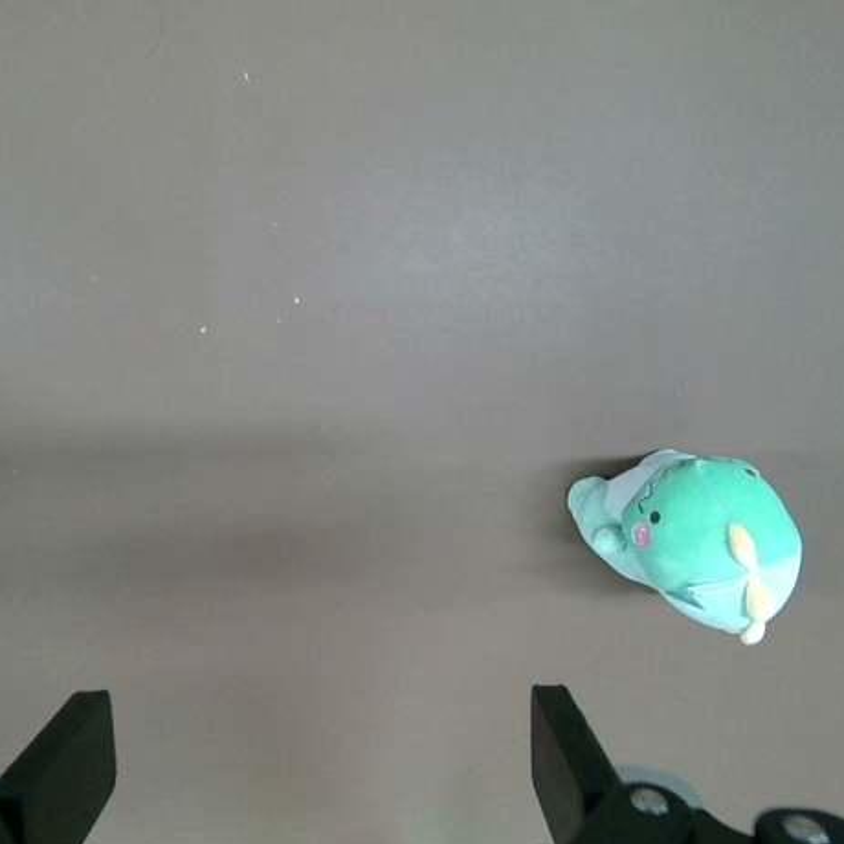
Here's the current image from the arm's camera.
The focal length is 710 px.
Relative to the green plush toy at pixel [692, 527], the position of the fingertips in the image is lower.
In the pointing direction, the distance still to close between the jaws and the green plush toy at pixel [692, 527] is 27.2cm.
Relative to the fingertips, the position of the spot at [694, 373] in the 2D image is higher.
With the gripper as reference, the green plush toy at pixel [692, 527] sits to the right.
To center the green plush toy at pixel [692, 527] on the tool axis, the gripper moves 21.4cm to the right and 2.4cm down.
